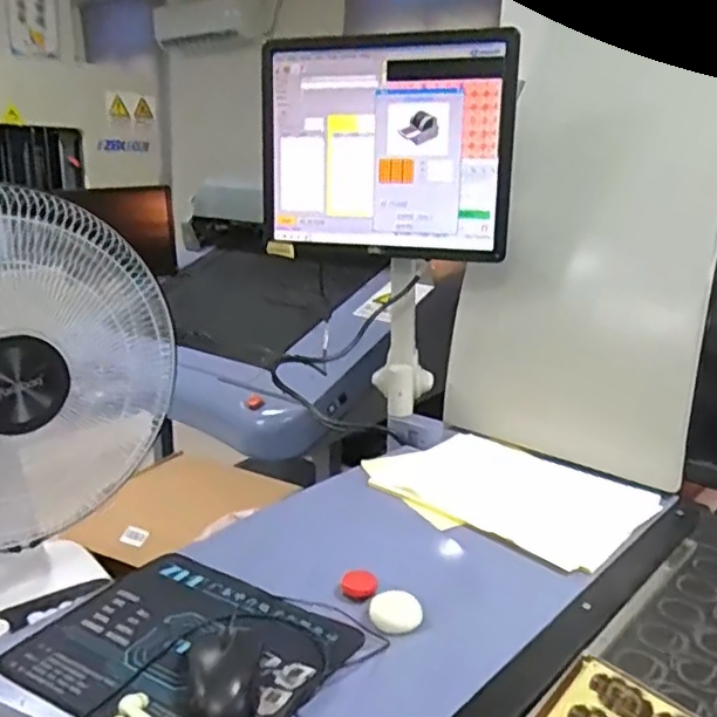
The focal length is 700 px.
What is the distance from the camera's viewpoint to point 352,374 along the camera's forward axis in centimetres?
169.7

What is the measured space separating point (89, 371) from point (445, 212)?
571 mm

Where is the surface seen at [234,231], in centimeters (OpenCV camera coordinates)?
(-43.7, -44.9, 246.0)

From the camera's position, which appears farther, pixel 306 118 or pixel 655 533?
pixel 306 118

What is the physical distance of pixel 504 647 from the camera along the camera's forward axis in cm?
64.8

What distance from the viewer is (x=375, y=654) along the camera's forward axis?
2.042ft

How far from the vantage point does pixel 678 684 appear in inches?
23.18

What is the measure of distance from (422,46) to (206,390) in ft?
3.378

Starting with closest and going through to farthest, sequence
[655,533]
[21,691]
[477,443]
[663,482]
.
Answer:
[21,691] < [655,533] < [663,482] < [477,443]

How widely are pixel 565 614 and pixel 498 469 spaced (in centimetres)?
34.5

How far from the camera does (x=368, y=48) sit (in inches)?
37.70

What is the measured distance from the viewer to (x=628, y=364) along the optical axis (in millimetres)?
964

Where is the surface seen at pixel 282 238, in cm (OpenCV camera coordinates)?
(-11.8, -18.8, 108.9)

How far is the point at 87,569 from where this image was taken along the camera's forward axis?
1147 millimetres

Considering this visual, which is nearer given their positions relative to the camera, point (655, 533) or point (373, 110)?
point (655, 533)

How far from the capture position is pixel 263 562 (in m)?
0.781

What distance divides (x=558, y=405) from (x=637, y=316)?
0.171 metres

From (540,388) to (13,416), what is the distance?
0.724 metres

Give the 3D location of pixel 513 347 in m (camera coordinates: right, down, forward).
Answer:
(0.233, -0.017, 1.044)

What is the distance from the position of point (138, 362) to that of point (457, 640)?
2.019 ft

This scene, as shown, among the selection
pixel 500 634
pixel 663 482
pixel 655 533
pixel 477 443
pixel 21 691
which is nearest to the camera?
pixel 21 691

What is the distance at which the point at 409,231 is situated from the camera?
1.019 meters
